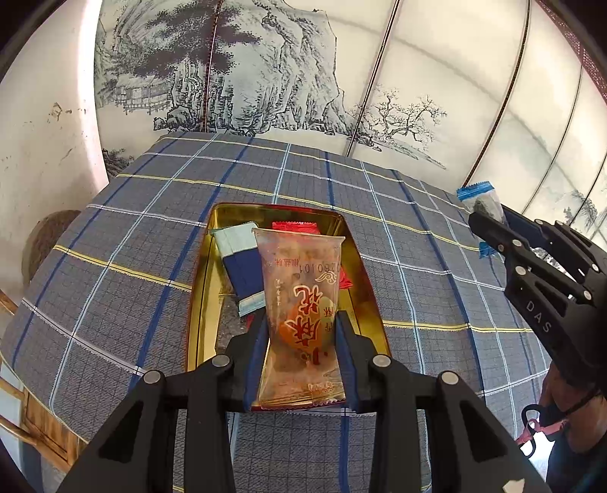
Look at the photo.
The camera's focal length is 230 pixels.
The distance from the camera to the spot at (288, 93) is 57.8cm.
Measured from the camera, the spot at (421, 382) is 6.6cm away.
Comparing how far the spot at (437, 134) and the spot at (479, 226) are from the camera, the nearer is the spot at (479, 226).
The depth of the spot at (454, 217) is 54.0cm.
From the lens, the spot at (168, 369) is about 17.9cm away.
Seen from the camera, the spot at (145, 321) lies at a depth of 20.3cm.
